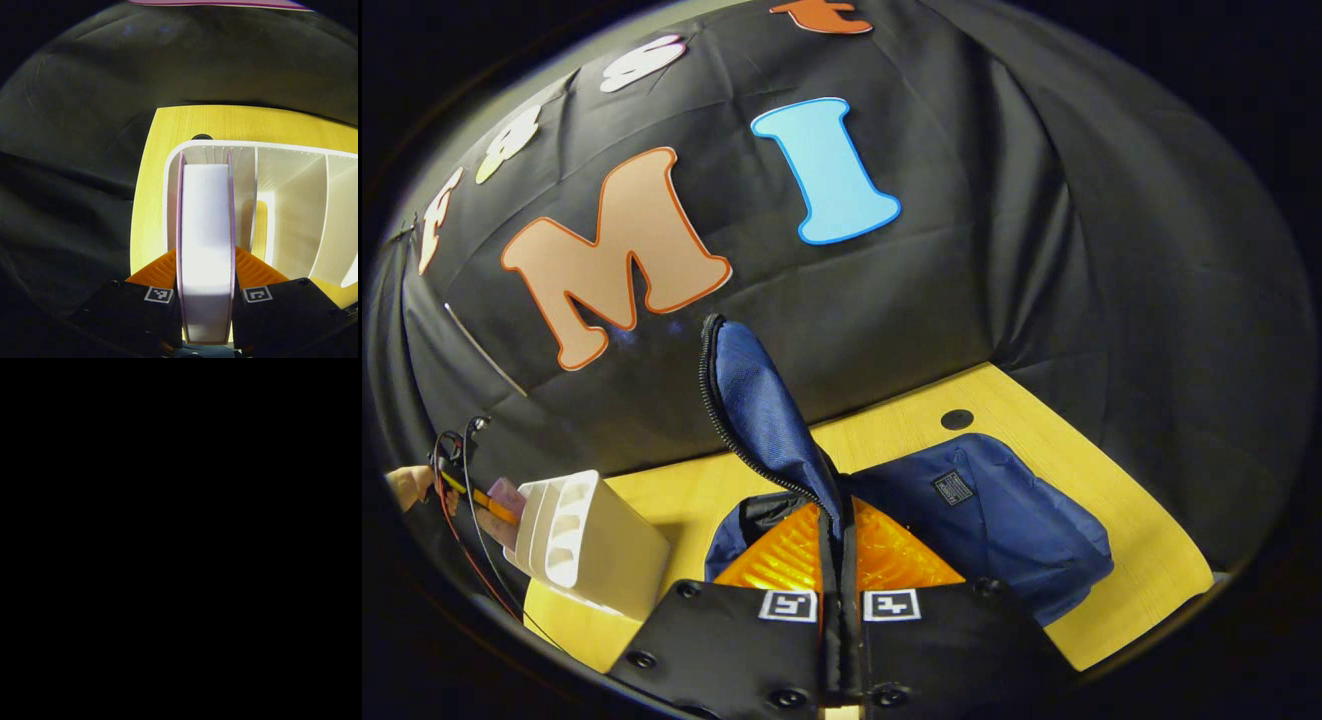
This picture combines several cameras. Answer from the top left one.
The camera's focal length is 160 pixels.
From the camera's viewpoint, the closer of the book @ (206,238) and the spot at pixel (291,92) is the book @ (206,238).
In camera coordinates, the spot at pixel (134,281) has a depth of 0.082 metres.
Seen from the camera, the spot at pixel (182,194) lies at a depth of 0.120 metres.
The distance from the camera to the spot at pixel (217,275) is 0.087 metres.
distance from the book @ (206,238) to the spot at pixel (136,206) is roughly 0.216 metres
